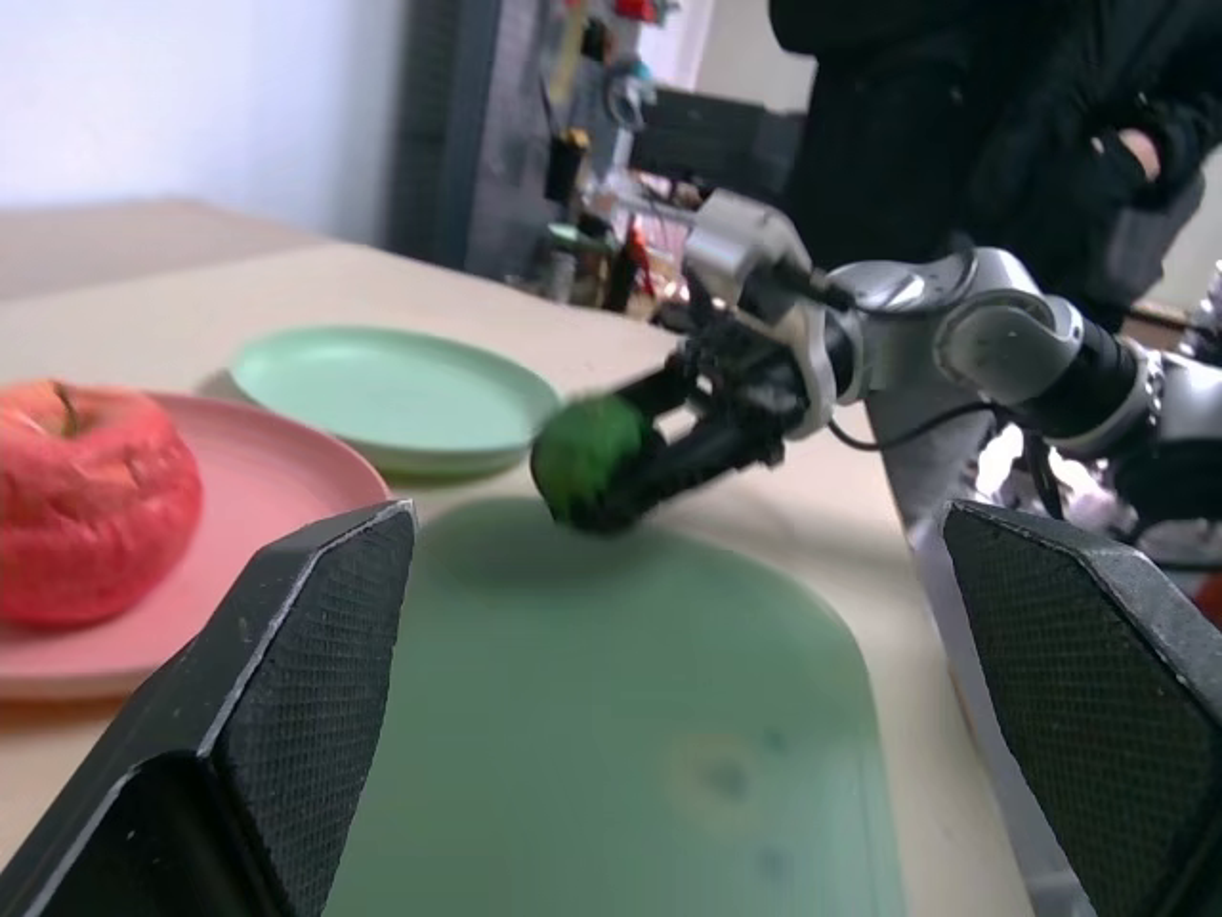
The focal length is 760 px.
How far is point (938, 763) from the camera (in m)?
0.283
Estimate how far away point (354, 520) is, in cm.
8.5
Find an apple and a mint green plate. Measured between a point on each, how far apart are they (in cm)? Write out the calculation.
Apple: pixel (100, 472), depth ≈ 22.0 cm
Mint green plate: pixel (430, 405), depth ≈ 47.5 cm
Difference in the image plane ≈ 5.4 cm
Depth difference = 47.5 - 22.0 = 25.5 cm
Straight-line distance = √(difference in the image plane² + depth difference²) = √(5.4² + 25.5²) = 26.1 cm
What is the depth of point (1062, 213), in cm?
89.6
